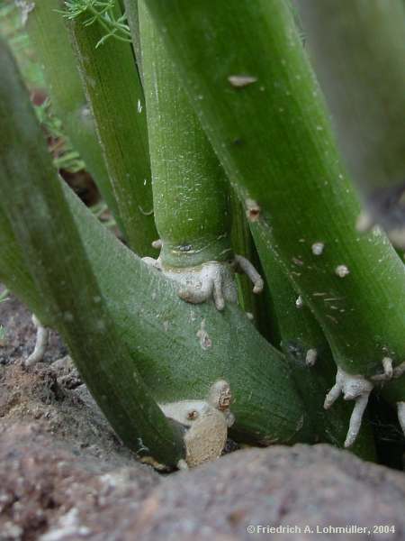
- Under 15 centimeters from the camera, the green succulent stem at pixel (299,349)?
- no
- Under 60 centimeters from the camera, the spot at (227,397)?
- yes
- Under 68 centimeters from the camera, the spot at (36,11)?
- yes
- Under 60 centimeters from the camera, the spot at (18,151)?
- yes
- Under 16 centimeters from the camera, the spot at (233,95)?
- no
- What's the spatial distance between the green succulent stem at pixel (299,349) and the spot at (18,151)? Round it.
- 0.14 meters
